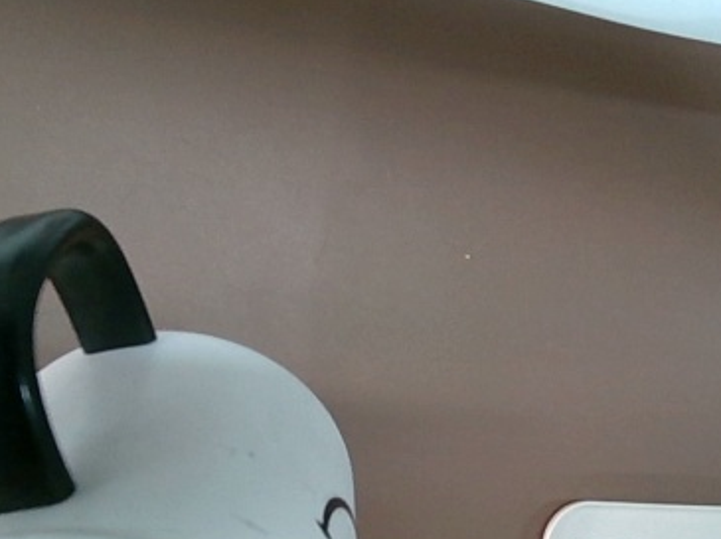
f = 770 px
Operator: How far is the surface at [635, 382] from me, looking through this camera?
Robot: 57.8 centimetres
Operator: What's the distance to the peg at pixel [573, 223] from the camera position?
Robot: can't see any peg
Operator: Does this frame include the cup? Return a boolean.
Robot: true
Operator: How far off is the surface at [613, 158] from whoever took this picture?
Robot: 58.0 centimetres
